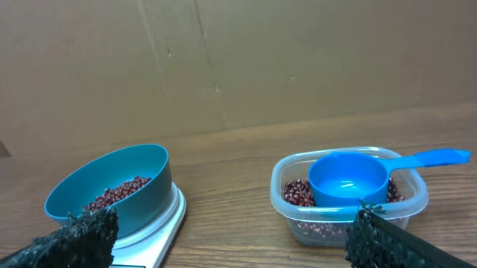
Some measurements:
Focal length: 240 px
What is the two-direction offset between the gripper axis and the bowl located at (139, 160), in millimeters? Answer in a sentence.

In the end effector's frame, pointing the fingers straight at the bowl located at (139, 160) calls for a shift of 170 millimeters left and 146 millimeters down.

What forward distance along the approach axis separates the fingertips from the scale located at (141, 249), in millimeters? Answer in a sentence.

To be level with the scale located at (141, 249), the gripper must still advance 149 millimeters.

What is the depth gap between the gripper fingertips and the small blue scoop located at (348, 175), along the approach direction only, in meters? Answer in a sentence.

Counting only the direction the gripper points, the small blue scoop located at (348, 175) is ahead of the jaw tips by 0.198 meters.

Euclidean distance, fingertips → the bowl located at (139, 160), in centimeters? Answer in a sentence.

From the end effector fingertips to the bowl located at (139, 160) it is 36.5 centimeters.

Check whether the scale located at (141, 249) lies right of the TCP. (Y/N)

N

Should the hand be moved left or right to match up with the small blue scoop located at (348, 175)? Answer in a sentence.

Relative to my fingers, the small blue scoop located at (348, 175) is on my right.

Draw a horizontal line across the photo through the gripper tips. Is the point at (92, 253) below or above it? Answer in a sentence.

In the photo, the point at (92, 253) is below the gripper tips.

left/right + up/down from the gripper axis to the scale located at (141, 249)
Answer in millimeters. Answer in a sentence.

Aligning the claw with the scale located at (141, 249) in the tool frame takes 124 millimeters left and 196 millimeters down.

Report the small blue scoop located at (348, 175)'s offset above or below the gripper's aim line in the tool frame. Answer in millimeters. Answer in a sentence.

The TCP, moving up or down in gripper coordinates to center on the small blue scoop located at (348, 175), needs to go 114 millimeters down.

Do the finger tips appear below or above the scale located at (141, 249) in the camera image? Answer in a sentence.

In the camera image, the finger tips are above the scale located at (141, 249).

